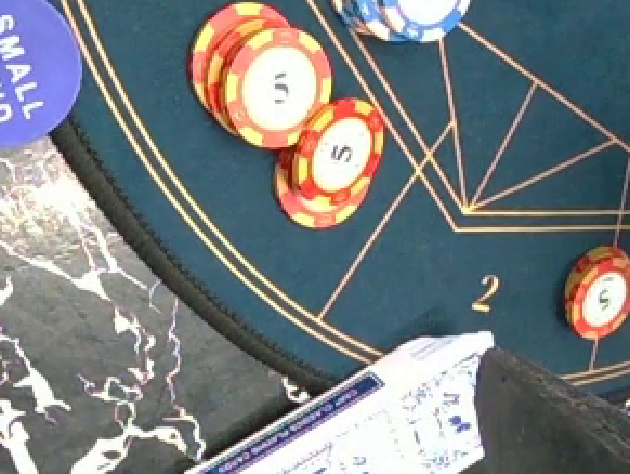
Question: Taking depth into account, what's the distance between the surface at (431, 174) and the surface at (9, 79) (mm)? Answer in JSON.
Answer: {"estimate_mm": 168}

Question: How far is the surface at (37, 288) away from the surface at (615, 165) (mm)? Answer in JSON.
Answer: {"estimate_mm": 261}

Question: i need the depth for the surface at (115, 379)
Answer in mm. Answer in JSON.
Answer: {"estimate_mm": 302}

